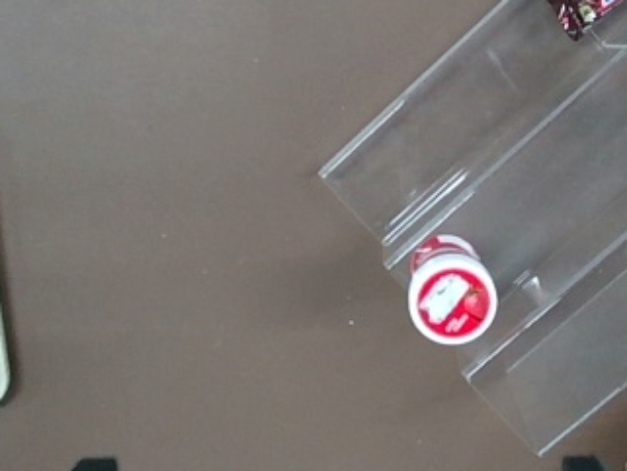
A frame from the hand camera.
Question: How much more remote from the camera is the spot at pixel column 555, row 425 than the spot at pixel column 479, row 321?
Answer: roughly 10.5 cm

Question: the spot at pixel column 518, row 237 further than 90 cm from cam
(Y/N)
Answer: N

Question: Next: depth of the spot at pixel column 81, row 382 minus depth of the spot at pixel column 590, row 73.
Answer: roughly 10.9 cm

